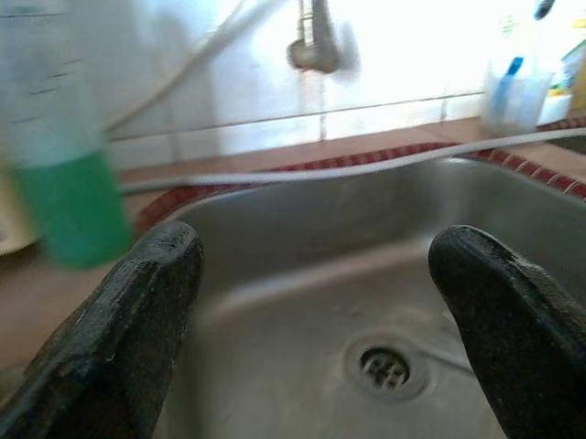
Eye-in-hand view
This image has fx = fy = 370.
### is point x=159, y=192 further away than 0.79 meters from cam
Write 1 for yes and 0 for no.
0

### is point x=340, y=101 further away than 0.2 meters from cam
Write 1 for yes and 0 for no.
1

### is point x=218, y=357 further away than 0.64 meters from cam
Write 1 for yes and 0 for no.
0

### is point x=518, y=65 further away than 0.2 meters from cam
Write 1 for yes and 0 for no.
1

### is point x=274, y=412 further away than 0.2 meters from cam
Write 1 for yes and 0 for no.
1

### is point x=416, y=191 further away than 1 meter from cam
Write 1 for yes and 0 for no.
0

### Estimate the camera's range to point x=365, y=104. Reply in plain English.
From the viewpoint of this photo, point x=365, y=104 is 0.489 meters away.

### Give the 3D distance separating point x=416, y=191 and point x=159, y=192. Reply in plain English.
Point x=416, y=191 and point x=159, y=192 sit about 0.301 meters from each other.

